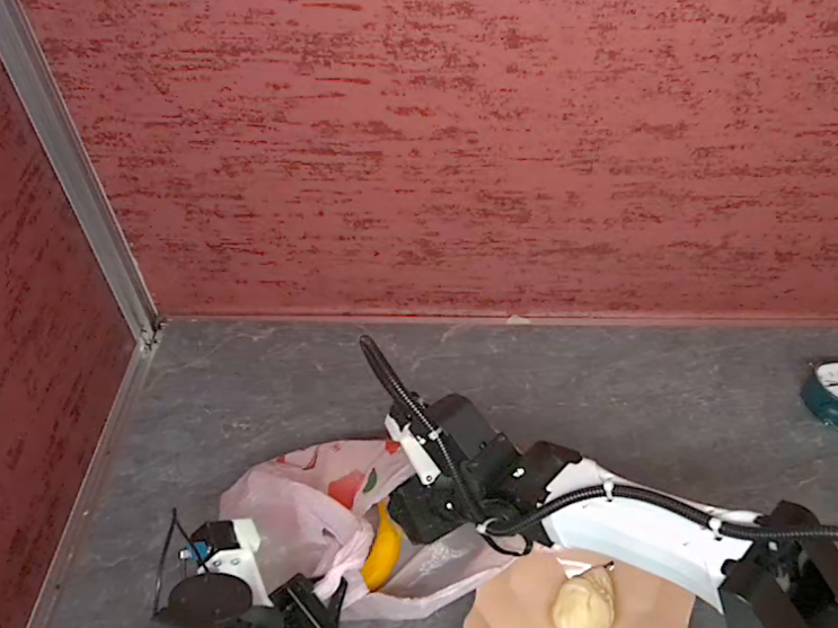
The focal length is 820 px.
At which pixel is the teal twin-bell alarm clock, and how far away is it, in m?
(828, 386), 1.105 m
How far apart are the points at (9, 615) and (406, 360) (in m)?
0.585
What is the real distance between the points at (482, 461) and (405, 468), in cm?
14.6
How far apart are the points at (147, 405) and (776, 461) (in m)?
0.869
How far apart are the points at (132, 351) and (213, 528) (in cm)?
69.3
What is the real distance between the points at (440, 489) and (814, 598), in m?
0.371
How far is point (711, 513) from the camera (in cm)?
59.5
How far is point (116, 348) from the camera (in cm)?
120.5
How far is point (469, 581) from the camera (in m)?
0.821
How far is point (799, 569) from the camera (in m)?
0.604
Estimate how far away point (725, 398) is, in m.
1.156
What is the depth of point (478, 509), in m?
0.707
